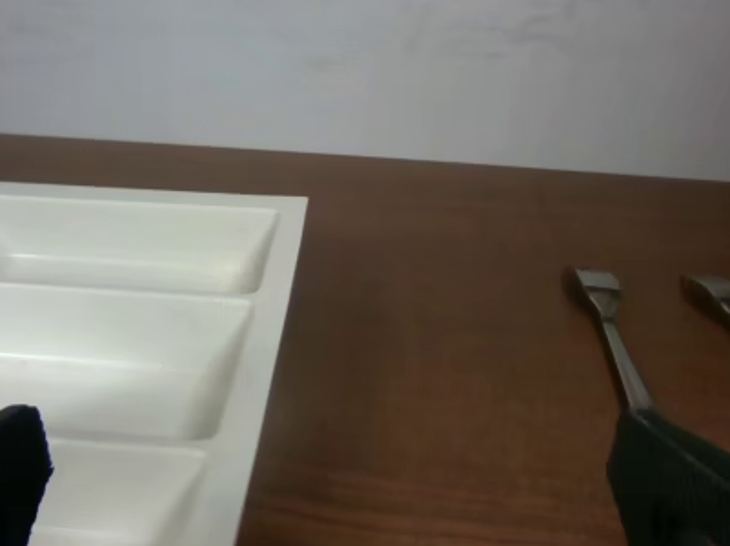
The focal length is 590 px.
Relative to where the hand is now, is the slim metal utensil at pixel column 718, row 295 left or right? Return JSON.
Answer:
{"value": "right"}
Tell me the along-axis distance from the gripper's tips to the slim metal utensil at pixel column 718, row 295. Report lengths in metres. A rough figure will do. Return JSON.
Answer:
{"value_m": 0.28}
